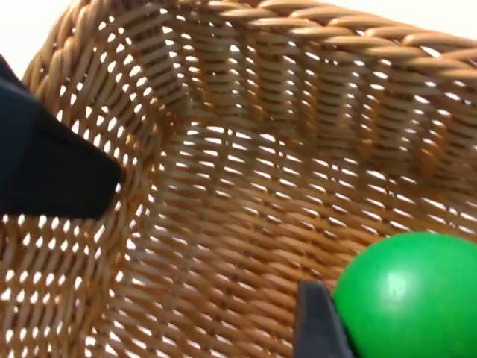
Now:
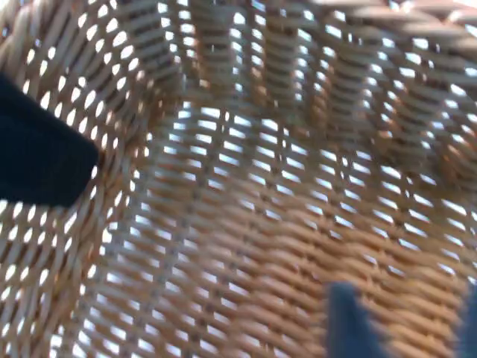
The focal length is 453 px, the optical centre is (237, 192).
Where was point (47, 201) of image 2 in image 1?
[79, 214]
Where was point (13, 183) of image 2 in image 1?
[50, 200]
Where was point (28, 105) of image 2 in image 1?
[61, 133]
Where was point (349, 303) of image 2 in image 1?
on the gripper
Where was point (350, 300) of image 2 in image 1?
on the gripper
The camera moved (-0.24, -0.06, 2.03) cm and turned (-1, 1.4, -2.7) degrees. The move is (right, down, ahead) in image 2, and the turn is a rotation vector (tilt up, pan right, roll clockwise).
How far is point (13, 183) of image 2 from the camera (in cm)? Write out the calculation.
Match in image 1: (50, 200)
Lens distortion: small
Without the rotation = (50, 200) rotated by (1, -1.4, 2.7) degrees = (37, 183)
Disparity in x = 37 - 13 = 24 px
Pixels from centre = 37 - 237 = -200 px
Depth = (focal length * move right - pixels from centre * move ahead) / disparity = (453 * (-0.24) - (-200) * 2.03) / 24 = (-108.72 - (-406)) / 24 = 297.28 / 24 = 12.4 cm
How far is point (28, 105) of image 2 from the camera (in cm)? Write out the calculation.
Match in image 1: (61, 133)
Lens distortion: small
Without the rotation = (61, 133) rotated by (1, -1.4, 2.7) degrees = (51, 116)
Disparity in x = 51 - 28 = 23 px
Pixels from centre = 51 - 237 = -186 px
Depth = (focal length * move right - pixels from centre * move ahead) / disparity = (453 * (-0.24) - (-186) * 2.03) / 23 = (-108.72 - (-377.58)) / 23 = 268.86 / 23 = 11.7 cm
